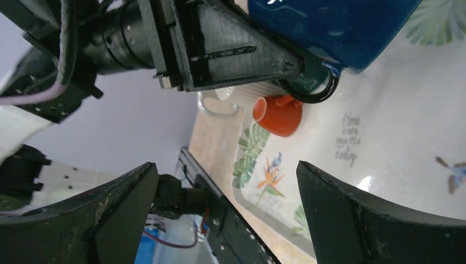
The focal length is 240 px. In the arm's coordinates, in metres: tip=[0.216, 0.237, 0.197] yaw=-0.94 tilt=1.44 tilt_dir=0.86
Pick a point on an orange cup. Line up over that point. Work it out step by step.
Orange cup: at (277, 110)
Where the gripper would land: (382, 194)
Offset right in the image ≈ -0.094 m
Offset up in the image ≈ 0.129 m
Image right, in the arm's axes = (cos(yaw), sin(yaw)) = (cos(-0.94), sin(-0.94)) = (0.590, -0.808)
Image up, in the arm's axes = (-sin(yaw), cos(yaw)) = (0.808, 0.590)
Move = offset right × image right + offset up × image up = -0.094 × (0.590, -0.808) + 0.129 × (0.808, 0.590) = (0.049, 0.152) m
Target = tip + move = (0.216, 0.237) + (0.049, 0.152) = (0.265, 0.389) m
Distance to move = √(0.049² + 0.152²) = 0.160 m
Lined up before moving (within 0.02 m)? 0.160 ≥ 0.02, so no
